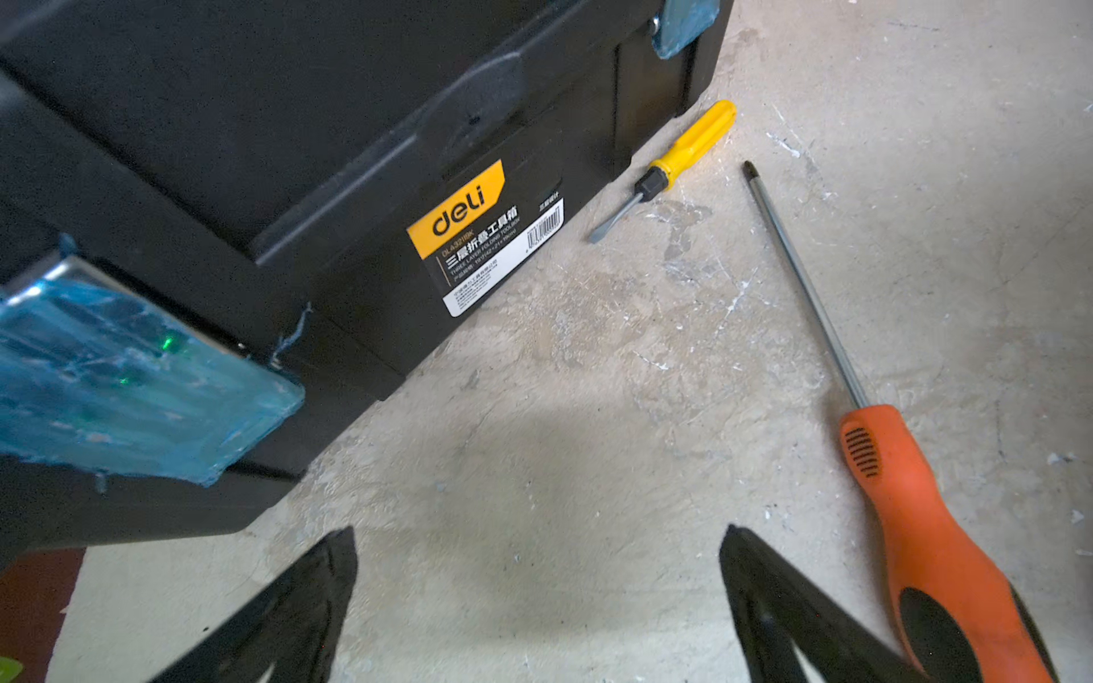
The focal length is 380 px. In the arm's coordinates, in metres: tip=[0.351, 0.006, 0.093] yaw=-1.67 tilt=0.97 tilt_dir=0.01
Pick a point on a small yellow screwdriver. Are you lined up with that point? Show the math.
Small yellow screwdriver: pixel (670, 165)
Spot straight below the gripper: (572, 552)
Error right in the image ≈ 0.068 m
Error up in the image ≈ 0.189 m
Image right, in the arm's axes = (cos(yaw), sin(yaw)) = (cos(-1.67), sin(-1.67)) = (-0.099, -0.995)
Image up, in the arm's axes = (-sin(yaw), cos(yaw)) = (0.995, -0.099)
Move = error right × image right + error up × image up = 0.068 × (-0.099, -0.995) + 0.189 × (0.995, -0.099) = (0.181, -0.086) m
New position = tip + move = (0.351, 0.006) + (0.181, -0.086) = (0.532, -0.080) m
Distance to move = √(0.181² + (-0.086)²) = 0.200 m
Lined up (within 0.02 m)? 0.200 ≥ 0.02, so no
